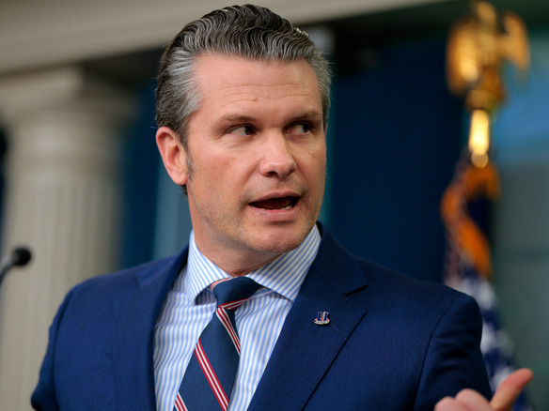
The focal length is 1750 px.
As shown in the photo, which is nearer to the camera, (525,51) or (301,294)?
(301,294)

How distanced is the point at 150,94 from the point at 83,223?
49.0 inches

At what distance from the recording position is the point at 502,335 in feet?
25.4

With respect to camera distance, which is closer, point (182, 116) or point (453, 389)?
point (453, 389)

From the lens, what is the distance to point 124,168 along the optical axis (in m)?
11.2

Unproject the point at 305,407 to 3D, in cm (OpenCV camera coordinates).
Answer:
(6, 36, 315)

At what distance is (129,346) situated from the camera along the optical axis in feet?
11.6

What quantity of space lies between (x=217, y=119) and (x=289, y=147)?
0.58ft

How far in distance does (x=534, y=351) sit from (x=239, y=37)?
5.36 m

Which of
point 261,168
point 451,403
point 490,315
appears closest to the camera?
point 451,403

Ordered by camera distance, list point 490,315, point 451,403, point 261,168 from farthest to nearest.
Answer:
point 490,315
point 261,168
point 451,403

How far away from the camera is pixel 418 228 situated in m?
9.37

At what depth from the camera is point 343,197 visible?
9857 millimetres

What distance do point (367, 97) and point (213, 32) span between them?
6.33 m

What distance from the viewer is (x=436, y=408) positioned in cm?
272

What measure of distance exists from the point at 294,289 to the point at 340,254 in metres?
0.18

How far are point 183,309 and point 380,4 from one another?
5.21 meters

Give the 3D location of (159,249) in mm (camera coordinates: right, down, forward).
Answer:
(-731, 277, 11117)

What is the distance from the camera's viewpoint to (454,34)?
28.4 feet

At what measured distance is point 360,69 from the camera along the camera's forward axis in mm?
9788

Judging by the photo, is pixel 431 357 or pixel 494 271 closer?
pixel 431 357

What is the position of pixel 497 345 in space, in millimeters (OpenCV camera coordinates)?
(974, 613, 7660)

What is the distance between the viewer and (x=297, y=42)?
353 centimetres
